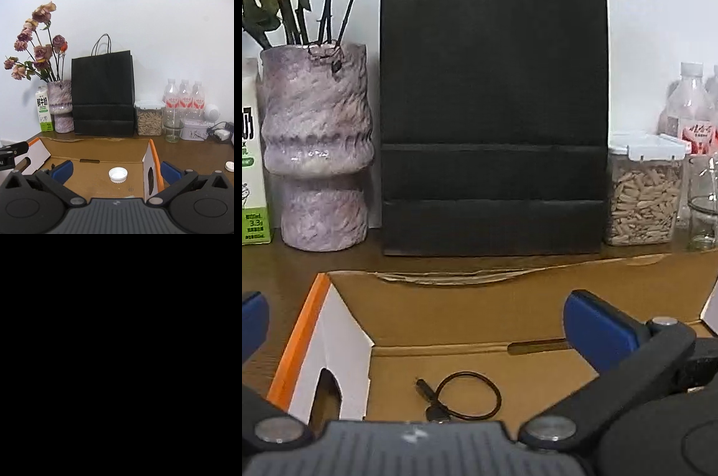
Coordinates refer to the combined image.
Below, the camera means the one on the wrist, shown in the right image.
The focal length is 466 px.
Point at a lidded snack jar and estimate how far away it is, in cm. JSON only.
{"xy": [645, 192], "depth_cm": 50.3}
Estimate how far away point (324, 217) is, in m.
0.535
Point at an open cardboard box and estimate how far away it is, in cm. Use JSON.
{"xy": [458, 311], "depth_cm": 32.9}
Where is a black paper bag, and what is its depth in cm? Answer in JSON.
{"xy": [493, 111], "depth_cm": 49.6}
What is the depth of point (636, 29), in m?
0.563
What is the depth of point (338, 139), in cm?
50.7
